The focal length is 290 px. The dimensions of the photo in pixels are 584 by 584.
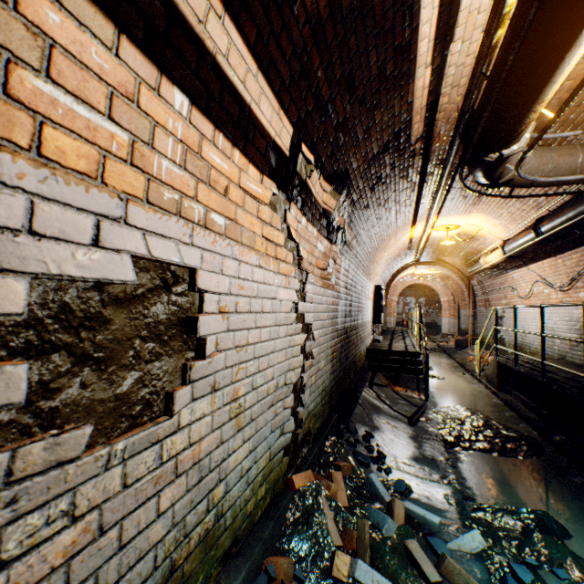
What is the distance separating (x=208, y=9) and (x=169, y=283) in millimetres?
1071

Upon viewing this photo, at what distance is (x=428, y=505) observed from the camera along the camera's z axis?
2861mm

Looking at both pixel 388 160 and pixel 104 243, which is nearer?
pixel 104 243

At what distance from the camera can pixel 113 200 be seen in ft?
2.83

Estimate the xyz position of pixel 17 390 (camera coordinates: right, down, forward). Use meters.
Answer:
(-0.57, 0.20, 0.61)

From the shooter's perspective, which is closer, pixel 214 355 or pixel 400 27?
pixel 214 355

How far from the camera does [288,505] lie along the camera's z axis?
6.76ft

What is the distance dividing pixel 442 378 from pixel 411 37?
28.7ft

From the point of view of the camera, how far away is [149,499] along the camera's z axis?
1022 millimetres

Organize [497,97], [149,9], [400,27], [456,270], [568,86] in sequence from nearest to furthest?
[149,9] < [497,97] < [400,27] < [568,86] < [456,270]

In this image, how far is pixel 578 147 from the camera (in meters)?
3.25

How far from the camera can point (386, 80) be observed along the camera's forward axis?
279cm

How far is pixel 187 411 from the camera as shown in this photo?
1203 millimetres

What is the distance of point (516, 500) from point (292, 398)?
2.98 m

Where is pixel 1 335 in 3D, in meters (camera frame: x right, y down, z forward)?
(-0.62, 0.09, 0.62)

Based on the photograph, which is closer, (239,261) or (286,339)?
(239,261)

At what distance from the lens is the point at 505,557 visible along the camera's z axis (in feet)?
7.63

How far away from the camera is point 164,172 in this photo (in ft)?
3.40

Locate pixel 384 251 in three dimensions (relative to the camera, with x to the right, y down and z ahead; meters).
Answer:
(2.88, -1.26, 9.08)

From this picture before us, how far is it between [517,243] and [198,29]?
812 centimetres

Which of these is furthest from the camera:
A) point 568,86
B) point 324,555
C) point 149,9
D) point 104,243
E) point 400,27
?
point 568,86

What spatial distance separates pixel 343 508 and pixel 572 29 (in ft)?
10.9

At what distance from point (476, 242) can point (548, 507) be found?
30.0ft
